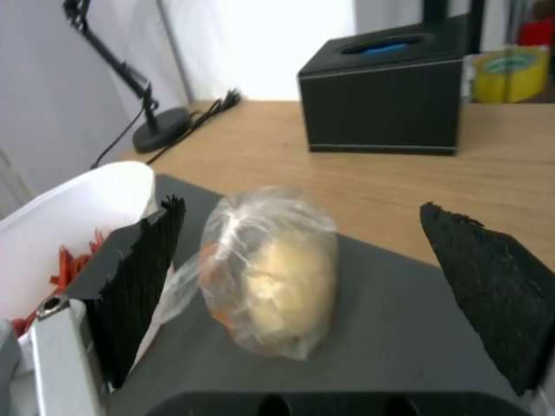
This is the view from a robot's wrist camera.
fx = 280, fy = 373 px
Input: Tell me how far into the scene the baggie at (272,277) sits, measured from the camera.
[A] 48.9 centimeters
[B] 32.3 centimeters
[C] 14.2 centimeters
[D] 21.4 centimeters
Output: [D] 21.4 centimeters
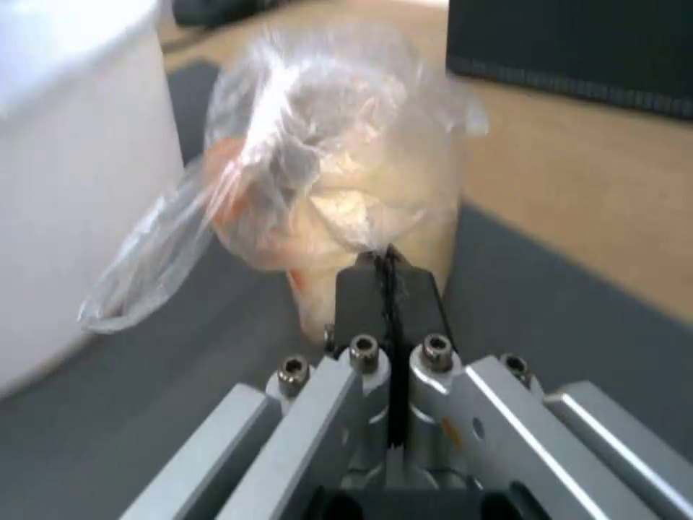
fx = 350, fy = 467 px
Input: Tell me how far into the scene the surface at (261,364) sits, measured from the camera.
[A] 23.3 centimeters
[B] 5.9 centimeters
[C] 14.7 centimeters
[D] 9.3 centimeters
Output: [C] 14.7 centimeters
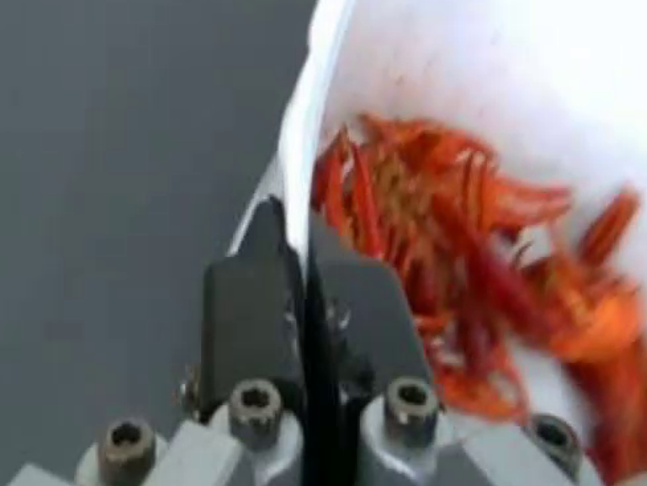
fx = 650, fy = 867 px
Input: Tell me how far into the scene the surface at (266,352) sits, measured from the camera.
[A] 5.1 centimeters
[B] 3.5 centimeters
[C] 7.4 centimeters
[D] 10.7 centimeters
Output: [D] 10.7 centimeters
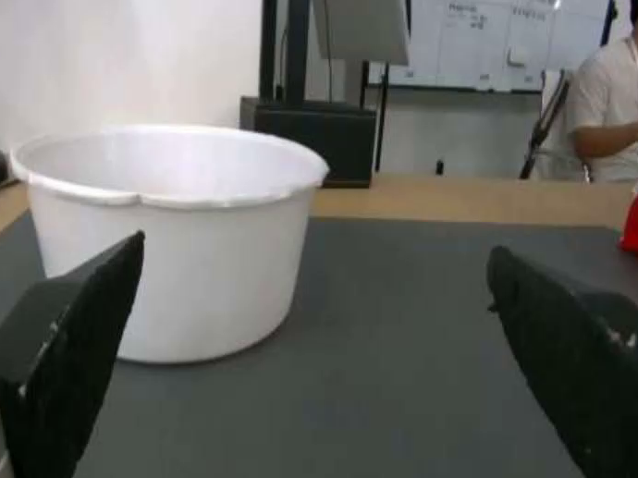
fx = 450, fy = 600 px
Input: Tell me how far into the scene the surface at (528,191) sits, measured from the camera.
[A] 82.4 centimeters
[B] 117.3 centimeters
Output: [A] 82.4 centimeters
